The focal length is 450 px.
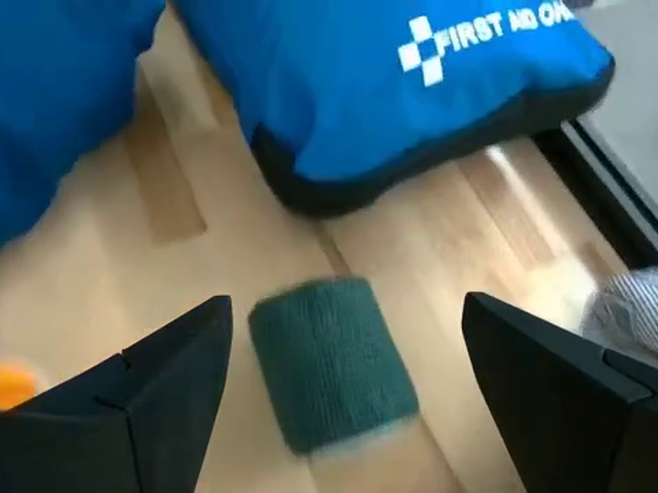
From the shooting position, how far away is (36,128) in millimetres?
143

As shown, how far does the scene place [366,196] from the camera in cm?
17.0

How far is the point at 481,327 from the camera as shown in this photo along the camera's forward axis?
99 millimetres

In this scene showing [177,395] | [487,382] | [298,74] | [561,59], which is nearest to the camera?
[177,395]

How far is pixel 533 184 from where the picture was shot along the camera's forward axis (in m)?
0.239

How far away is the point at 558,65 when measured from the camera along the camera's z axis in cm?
18.1

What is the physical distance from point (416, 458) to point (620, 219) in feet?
0.502

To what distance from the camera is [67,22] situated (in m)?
0.145

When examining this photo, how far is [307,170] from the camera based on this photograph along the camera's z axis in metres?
0.157

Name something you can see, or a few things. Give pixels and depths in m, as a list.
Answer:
- small green tape roll (335, 363): 0.140 m

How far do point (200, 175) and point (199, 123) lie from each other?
3.1cm

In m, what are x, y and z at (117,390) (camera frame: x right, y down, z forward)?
(-0.029, 0.020, 0.060)

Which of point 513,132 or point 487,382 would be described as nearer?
point 487,382

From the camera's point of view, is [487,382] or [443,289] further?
[443,289]

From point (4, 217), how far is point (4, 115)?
3.5 cm

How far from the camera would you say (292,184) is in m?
0.161

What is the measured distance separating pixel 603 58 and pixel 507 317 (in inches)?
6.44

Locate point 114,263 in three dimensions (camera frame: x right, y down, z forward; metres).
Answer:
(-0.090, 0.007, 0.185)
